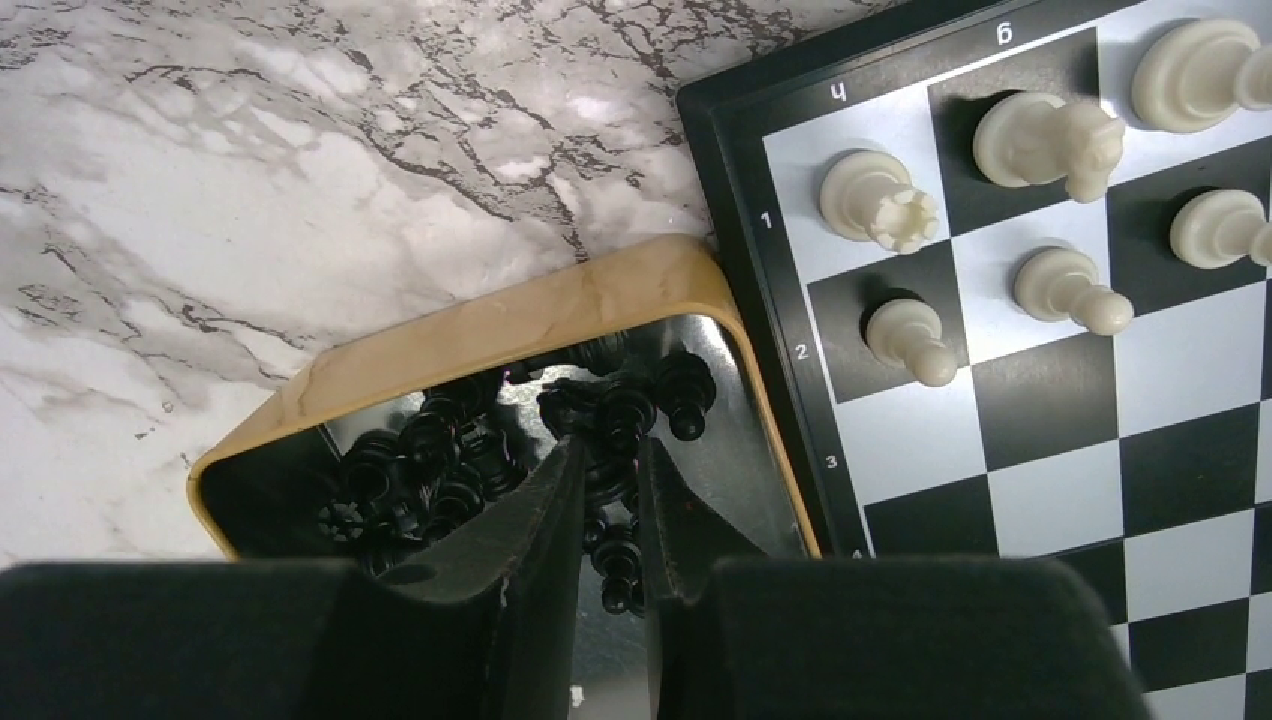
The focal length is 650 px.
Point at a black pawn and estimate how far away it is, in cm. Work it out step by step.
Pixel: (681, 375)
Opposite edges: (661, 407), (713, 381)
Apparent size = sqrt((713 - 661)^2 + (407 - 381)^2) = 58 px
Actual size ≈ 1.4 cm
Depth = focal length * actual size / apparent size = 650 * 1.4 / 58 = 15.7 cm
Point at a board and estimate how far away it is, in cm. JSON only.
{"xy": [1083, 456], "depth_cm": 15.9}
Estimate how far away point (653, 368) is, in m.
0.166
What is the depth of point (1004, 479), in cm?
16.3
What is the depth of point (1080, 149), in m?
0.102
